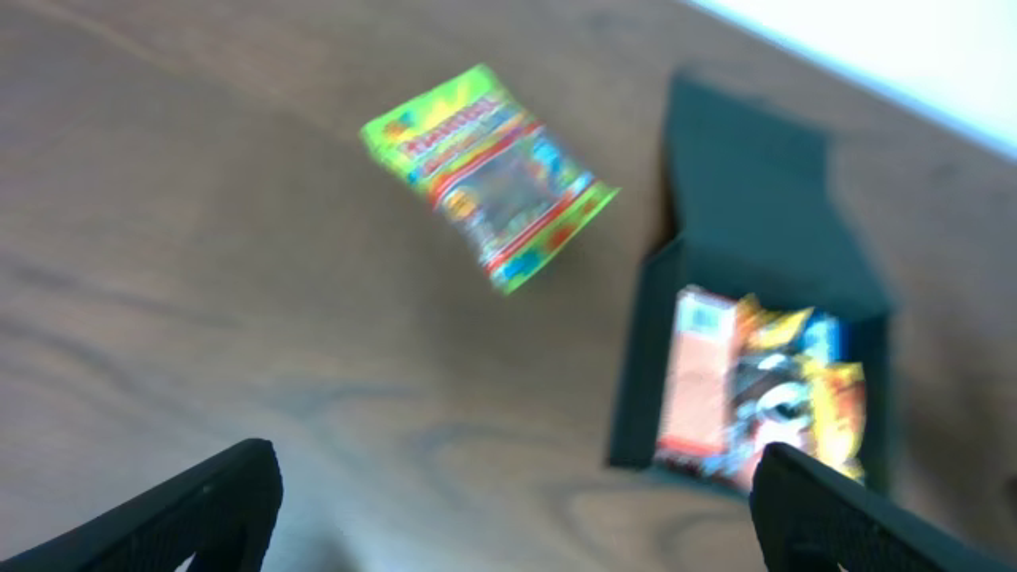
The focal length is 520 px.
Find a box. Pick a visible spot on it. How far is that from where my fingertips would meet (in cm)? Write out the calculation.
Where the fingertips would meet: at (507, 469), depth ≈ 9.5 cm
Box: at (765, 245), depth ≈ 42.4 cm
Forward = object depth - fingertip depth = 42.4 - 9.5 = 32.9 cm
Right of the fingertips ≈ 20.9 cm
Down from the fingertips ≈ -6.8 cm
Straight-line distance = √(forward² + right² + down²) = √(32.9² + 20.9² + (-6.8)²) = 39.6 cm
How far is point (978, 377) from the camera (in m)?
0.522
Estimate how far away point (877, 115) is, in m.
0.607
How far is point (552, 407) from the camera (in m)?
0.416
